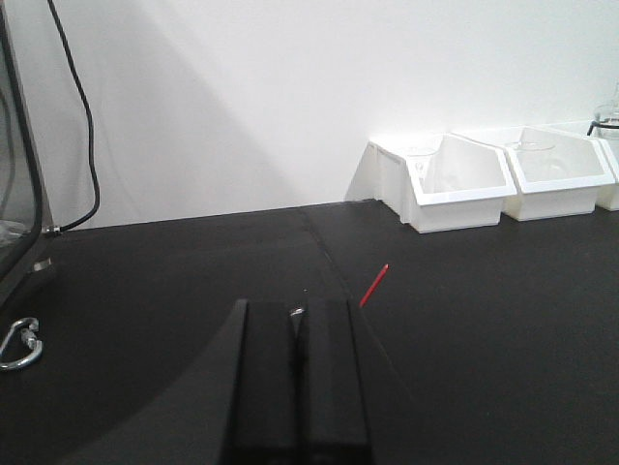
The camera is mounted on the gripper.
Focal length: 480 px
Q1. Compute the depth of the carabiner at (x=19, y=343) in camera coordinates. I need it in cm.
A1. 49.0 cm

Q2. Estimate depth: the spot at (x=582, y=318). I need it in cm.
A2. 48.2 cm

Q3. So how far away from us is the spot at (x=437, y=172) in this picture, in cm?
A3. 87.3 cm

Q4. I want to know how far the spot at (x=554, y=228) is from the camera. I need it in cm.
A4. 71.4 cm

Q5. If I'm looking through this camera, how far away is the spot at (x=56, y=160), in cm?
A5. 80.2 cm

